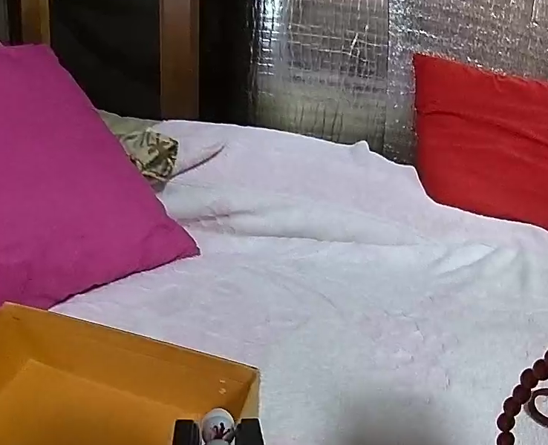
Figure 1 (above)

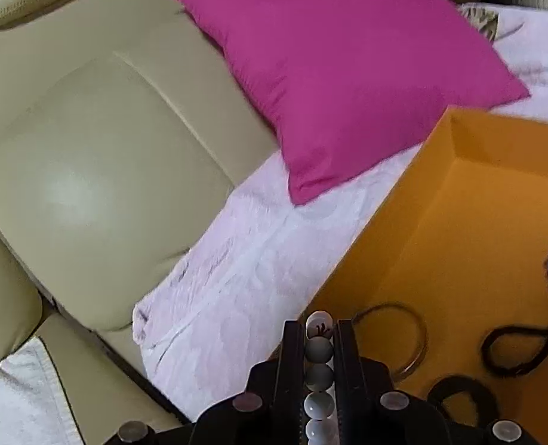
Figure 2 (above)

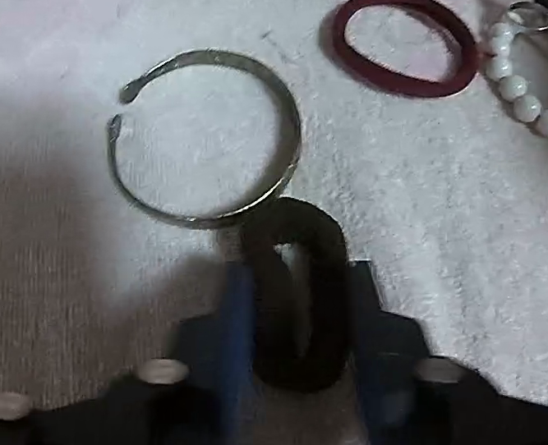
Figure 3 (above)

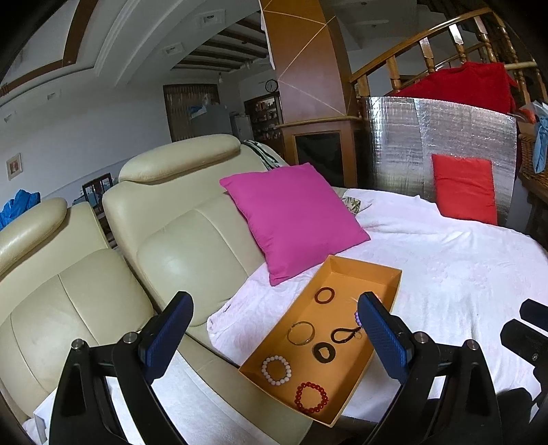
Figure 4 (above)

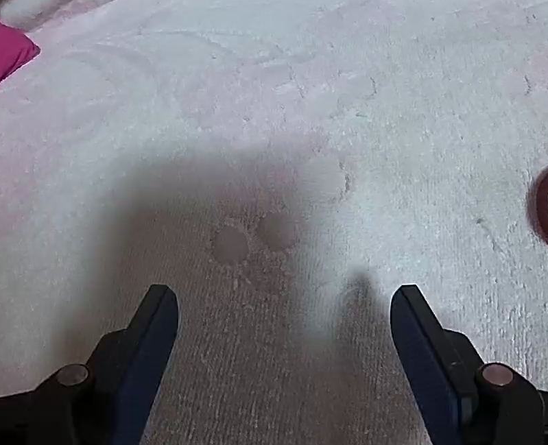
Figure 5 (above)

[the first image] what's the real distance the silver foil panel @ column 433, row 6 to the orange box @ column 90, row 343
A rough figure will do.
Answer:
1.01 m
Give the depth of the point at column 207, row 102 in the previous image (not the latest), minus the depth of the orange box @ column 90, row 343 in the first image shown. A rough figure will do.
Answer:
3.37 m
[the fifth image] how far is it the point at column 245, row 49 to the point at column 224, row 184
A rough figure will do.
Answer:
0.10 m
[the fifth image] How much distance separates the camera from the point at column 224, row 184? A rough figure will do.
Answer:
0.18 m
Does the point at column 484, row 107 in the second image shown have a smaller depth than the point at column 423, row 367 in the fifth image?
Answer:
nope
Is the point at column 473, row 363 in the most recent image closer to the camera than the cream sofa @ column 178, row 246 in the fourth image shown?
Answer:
yep
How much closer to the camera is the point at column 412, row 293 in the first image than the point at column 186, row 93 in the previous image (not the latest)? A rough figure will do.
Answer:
3.13 m
